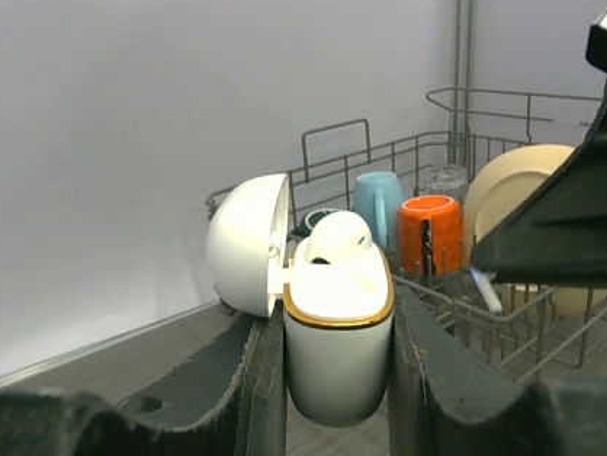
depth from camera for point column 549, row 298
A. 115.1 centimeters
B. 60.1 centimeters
B
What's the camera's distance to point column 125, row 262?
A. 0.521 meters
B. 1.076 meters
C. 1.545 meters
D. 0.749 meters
D
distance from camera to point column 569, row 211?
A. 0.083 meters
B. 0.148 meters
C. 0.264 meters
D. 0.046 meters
C
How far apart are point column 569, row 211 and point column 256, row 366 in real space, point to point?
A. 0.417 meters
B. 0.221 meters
B
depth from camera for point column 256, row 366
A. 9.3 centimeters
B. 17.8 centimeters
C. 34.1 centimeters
A
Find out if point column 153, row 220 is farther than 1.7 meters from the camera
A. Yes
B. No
B
